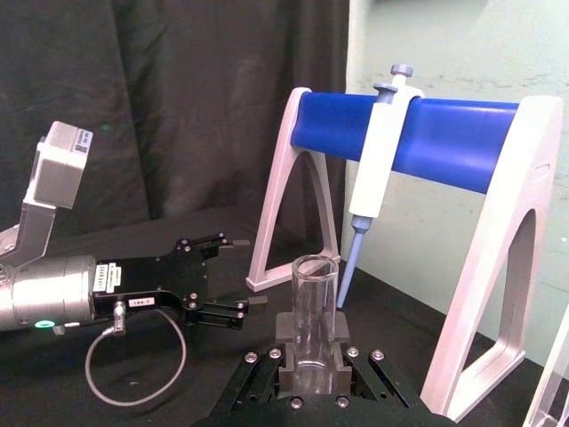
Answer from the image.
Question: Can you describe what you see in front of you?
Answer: I see a clear tube held upright between gripper jaws, a pipette hanging on a stand with a blue bar, and another robot arm with a black gripper on the left, all in front of a dark curtain and a pale wall.

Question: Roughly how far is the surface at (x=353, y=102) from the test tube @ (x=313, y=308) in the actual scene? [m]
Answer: 0.293 metres

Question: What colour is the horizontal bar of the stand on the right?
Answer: The horizontal bar is blue.

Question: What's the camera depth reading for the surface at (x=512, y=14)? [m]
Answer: 0.561 metres

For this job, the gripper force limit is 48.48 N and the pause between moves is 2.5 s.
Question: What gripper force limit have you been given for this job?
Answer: The gripper force limit is 48.48 N.

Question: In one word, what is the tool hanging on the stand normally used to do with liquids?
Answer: Dispensing

